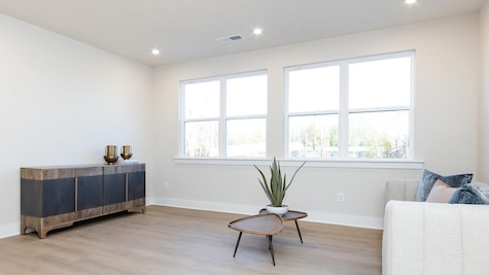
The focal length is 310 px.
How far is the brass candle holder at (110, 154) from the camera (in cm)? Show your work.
Edge pixels: (111, 144), (111, 164)
Actual size ≈ 28.6 cm
Size in pixels = 164 − 144 = 20 px
Distance = focal length × actual size ÷ size in pixels = 310 × 28.6 ÷ 20 = 443.3 cm
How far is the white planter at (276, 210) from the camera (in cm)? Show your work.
Edge pixels: (265, 209), (288, 210)
Actual size ≈ 23.4 cm
Size in pixels = √((288 − 265)² + (210 − 209)²) = 23 px
Distance = focal length × actual size ÷ size in pixels = 310 × 23.4 ÷ 23 = 315.4 cm
